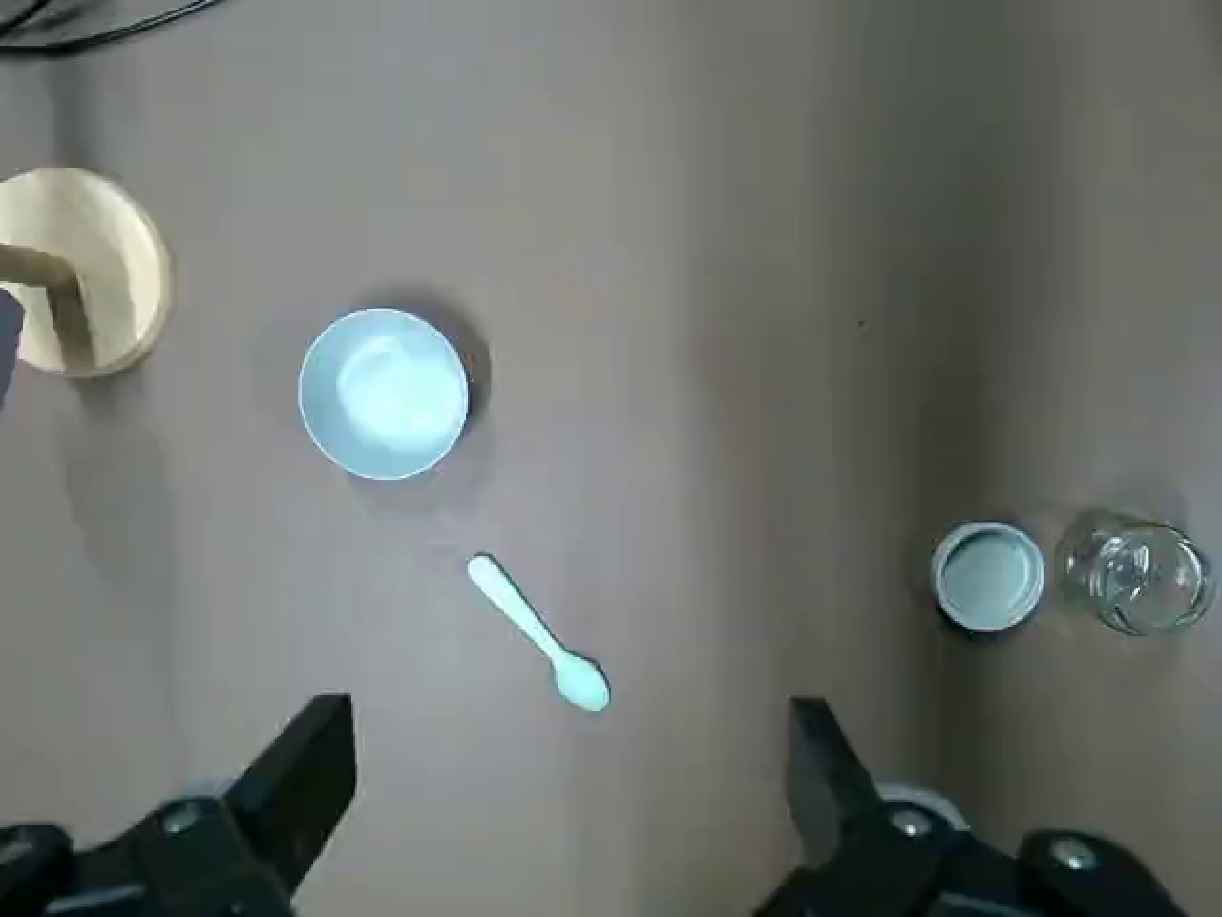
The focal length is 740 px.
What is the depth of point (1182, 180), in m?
0.550
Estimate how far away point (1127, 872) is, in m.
0.086
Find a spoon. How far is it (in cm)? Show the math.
Location: (539, 637)
Edge pixels: (469, 565), (604, 705)
Apparent size = sqrt((604 - 469)^2 + (705 - 565)^2) = 194 px
Real size: about 15.7 cm
Distance = focal length * real size / apparent size = 740 * 15.7 / 194 = 59.9 cm
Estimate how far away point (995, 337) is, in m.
0.564
